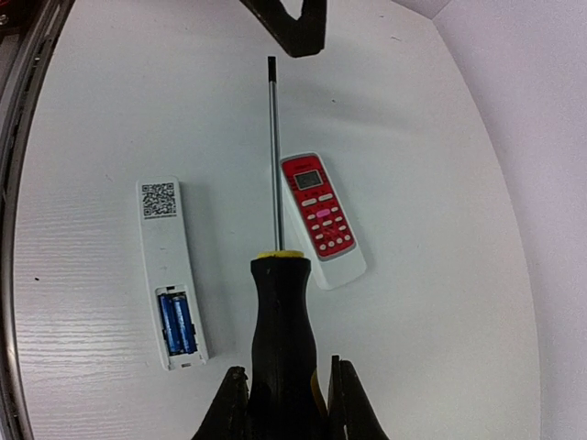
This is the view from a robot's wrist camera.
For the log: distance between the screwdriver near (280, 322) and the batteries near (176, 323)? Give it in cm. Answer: It comes to 15.9cm.
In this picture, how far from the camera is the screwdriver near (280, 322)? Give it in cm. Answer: The depth is 8.1cm.
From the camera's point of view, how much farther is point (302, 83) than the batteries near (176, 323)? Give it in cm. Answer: It's 14.3cm farther away.
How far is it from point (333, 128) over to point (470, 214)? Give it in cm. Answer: That's roughly 24.7cm.
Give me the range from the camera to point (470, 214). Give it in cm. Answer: Its depth is about 41.2cm.
